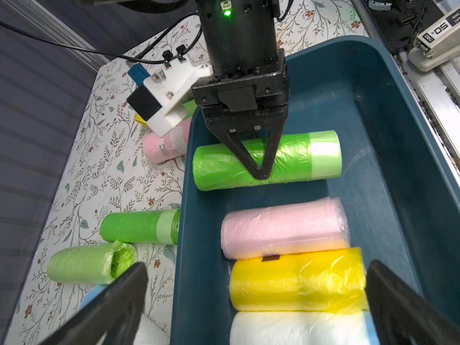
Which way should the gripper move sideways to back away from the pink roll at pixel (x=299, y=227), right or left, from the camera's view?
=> Left
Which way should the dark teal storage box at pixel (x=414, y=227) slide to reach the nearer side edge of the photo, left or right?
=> Right
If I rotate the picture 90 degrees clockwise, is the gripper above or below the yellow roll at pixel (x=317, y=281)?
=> Above
